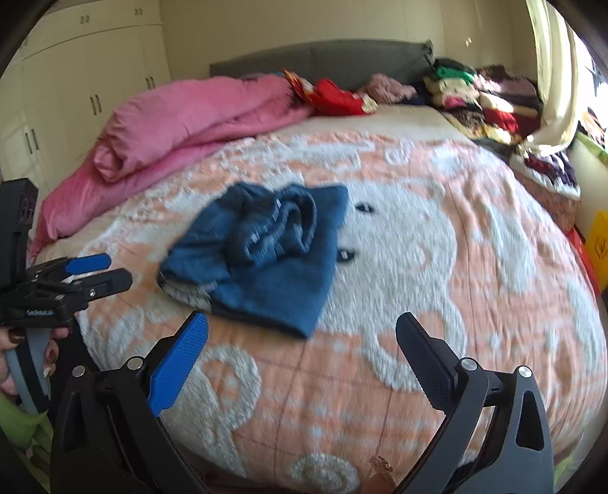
> Taking 200 centimetres as the threshold, is pixel (333, 89) beyond it from the camera? Return JSON.
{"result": false}
> Which is further into the scene, pixel (435, 403) or pixel (178, 273)? Return JSON.
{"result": "pixel (178, 273)"}
> Can you tell how far pixel (252, 398) is from the camera? I need it in cm. Return JSON.
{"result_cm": 16.3}
